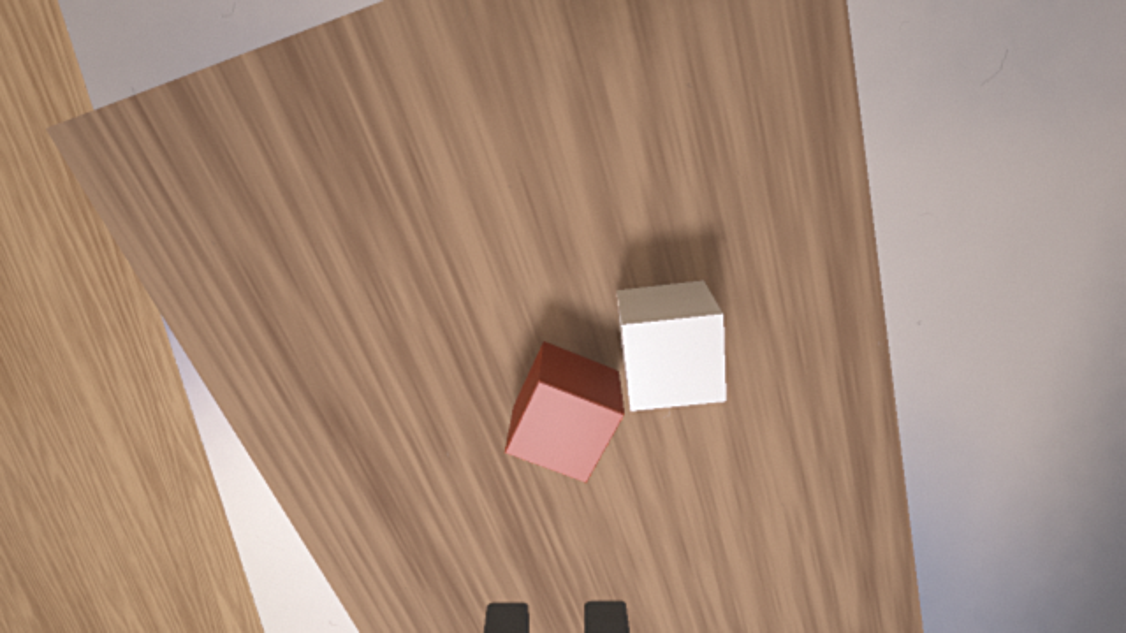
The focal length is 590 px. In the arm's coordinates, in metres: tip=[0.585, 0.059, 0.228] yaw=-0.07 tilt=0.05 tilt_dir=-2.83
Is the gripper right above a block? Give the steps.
Block: at (565, 412)
Going straight down, the gripper lands at: (569, 302)
Gap right in the image ~ -0.001 m
Gap up in the image ~ -0.037 m
Image right, in the arm's axes = (cos(yaw), sin(yaw)) = (cos(-0.07), sin(-0.07)) = (0.998, -0.070)
Image up, in the arm's axes = (-sin(yaw), cos(yaw)) = (0.070, 0.998)
Move = gap right * image right + gap up * image up = -0.001 * (0.998, -0.070) + (-0.037) * (0.070, 0.998) = (-0.004, -0.037) m
New position = tip + move = (0.585, 0.059) + (-0.004, -0.037) = (0.581, 0.022) m
Distance to move = sqrt((-0.004)**2 + (-0.037)**2) = 0.037 m
Lined up (within 0.02 m)? 0.037 >= 0.02, so no
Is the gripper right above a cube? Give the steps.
Cube: at (672, 345)
Going straight down, the gripper lands at: (569, 302)
Gap right in the image ~ 0.045 m
Gap up in the image ~ -0.004 m
Image right, in the arm's axes = (cos(yaw), sin(yaw)) = (cos(-0.07), sin(-0.07)) = (0.998, -0.070)
Image up, in the arm's axes = (-sin(yaw), cos(yaw)) = (0.070, 0.998)
Move = gap right * image right + gap up * image up = 0.045 * (0.998, -0.070) + (-0.004) * (0.070, 0.998) = (0.045, -0.007) m
New position = tip + move = (0.585, 0.059) + (0.045, -0.007) = (0.630, 0.052) m
Distance to move = sqrt(0.045**2 + (-0.007)**2) = 0.046 m
Lined up (within 0.02 m)? 0.046 >= 0.02, so no
